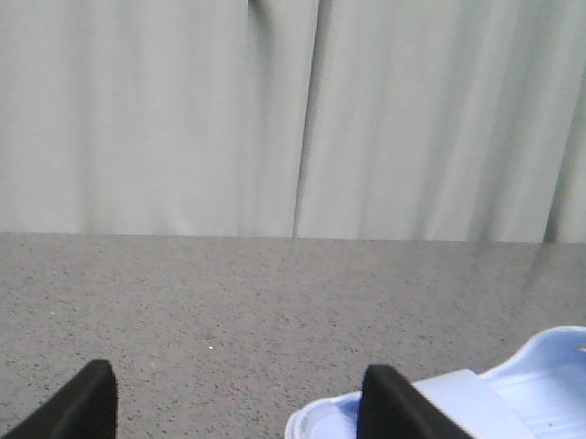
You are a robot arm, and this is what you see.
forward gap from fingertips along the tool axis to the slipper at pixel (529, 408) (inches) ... 7.6
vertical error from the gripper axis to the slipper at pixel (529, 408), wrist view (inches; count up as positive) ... -5.8
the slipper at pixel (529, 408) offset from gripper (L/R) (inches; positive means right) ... 7.3
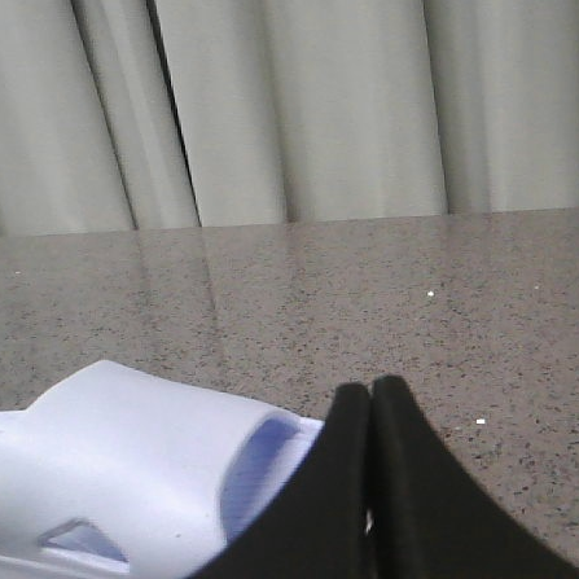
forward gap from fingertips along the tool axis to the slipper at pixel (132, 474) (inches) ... 2.8
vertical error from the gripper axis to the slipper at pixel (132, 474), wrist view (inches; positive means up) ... -2.7
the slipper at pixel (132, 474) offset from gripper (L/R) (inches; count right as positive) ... -3.1
